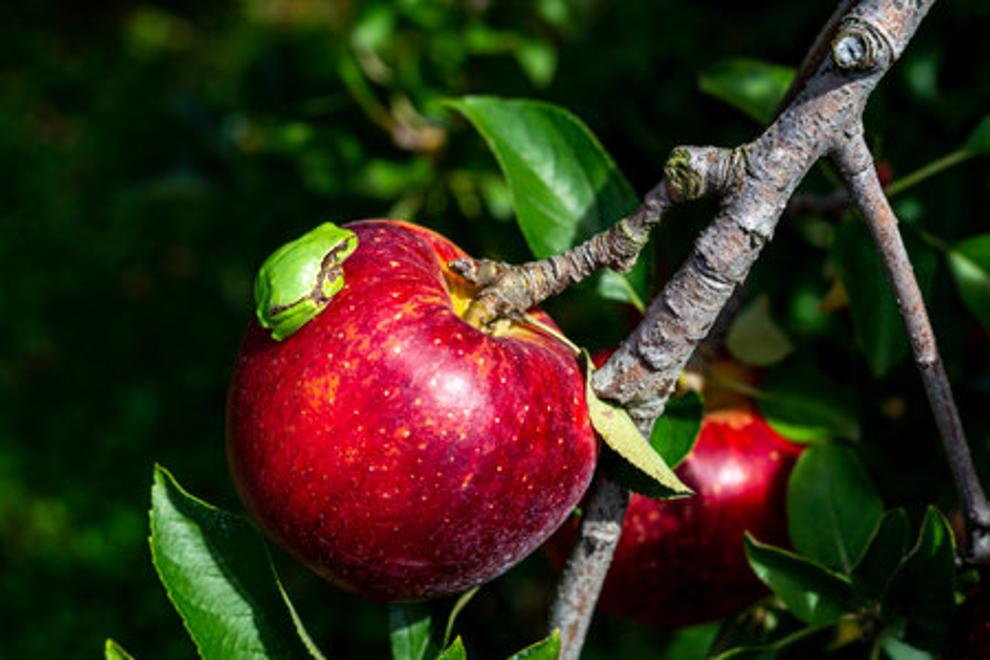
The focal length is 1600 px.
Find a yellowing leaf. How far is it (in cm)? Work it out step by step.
Location: (630, 441)
Edge pixels: (581, 353), (674, 496)
Size in pixels = sqrt((674 - 581)^2 + (496 - 353)^2) = 171 px
Physical size ≈ 3.4 cm
Distance from the camera = focal length * physical size / size in pixels = 1600 * 3.4 / 171 = 31.8 cm
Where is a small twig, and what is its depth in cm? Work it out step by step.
Location: (559, 267)
Edge pixels: (465, 315), (669, 205)
Size in pixels = sqrt((669 - 465)^2 + (315 - 205)^2) = 232 px
Physical size ≈ 4.8 cm
Distance from the camera = focal length * physical size / size in pixels = 1600 * 4.8 / 232 = 33.1 cm
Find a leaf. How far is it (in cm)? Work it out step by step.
Location: (557, 181)
Edge pixels: (493, 97), (647, 295)
Size in pixels = sqrt((647 - 493)^2 + (295 - 97)^2) = 251 px
Physical size ≈ 5.9 cm
Distance from the camera = focal length * physical size / size in pixels = 1600 * 5.9 / 251 = 37.6 cm
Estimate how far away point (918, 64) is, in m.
0.469
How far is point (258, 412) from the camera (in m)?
0.321
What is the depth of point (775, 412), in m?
0.400
